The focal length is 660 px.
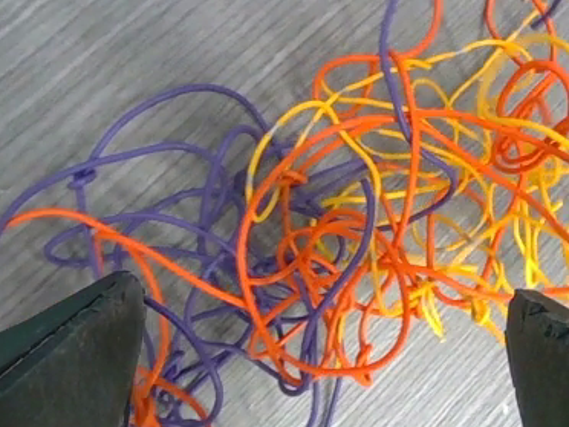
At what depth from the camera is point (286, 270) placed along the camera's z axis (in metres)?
0.20

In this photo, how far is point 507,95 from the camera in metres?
0.22

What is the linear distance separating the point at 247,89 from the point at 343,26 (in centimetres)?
3.7

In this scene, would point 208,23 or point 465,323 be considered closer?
point 208,23

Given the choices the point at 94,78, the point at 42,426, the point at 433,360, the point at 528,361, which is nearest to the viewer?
the point at 42,426

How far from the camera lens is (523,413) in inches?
5.12

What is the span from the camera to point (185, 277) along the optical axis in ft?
0.63

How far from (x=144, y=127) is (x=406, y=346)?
11.4cm

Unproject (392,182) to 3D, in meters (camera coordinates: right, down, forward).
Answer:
(0.036, -0.010, 0.213)

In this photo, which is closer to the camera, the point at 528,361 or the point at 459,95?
the point at 528,361

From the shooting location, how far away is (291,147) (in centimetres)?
20.5

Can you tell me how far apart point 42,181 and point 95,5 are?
1.96 inches

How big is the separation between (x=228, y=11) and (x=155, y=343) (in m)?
0.10

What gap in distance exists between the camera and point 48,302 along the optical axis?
0.619 ft

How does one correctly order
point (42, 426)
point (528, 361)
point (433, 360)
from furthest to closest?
point (433, 360)
point (528, 361)
point (42, 426)

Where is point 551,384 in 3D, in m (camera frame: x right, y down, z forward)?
(0.048, 0.031, 0.115)

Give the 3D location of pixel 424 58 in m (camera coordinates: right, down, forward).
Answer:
(0.047, -0.051, 0.216)

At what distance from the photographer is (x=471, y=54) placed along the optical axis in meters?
0.22

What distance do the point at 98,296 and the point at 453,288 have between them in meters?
0.14

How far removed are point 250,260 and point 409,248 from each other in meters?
0.06

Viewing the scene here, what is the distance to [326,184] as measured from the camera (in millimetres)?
208

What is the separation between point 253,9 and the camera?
197mm
